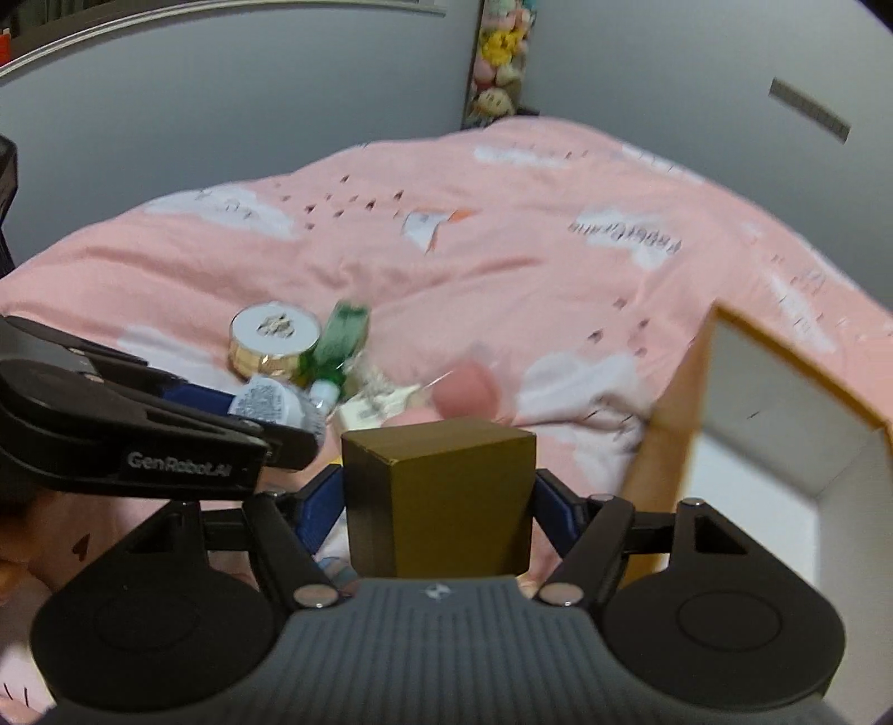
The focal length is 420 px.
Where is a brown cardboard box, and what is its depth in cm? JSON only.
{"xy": [446, 496], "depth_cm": 11.4}
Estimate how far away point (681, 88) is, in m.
1.320
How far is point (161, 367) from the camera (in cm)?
25.1
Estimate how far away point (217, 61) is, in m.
0.847
